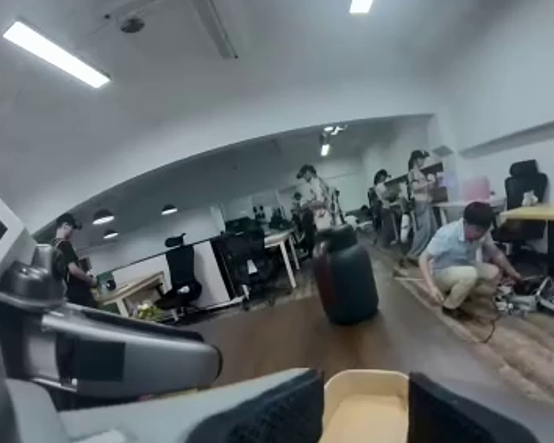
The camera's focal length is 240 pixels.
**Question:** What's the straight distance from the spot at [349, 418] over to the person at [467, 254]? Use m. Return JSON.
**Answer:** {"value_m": 1.54}

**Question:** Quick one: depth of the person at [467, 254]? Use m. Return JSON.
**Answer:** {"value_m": 1.21}

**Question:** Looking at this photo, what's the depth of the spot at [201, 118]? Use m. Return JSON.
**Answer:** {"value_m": 3.26}

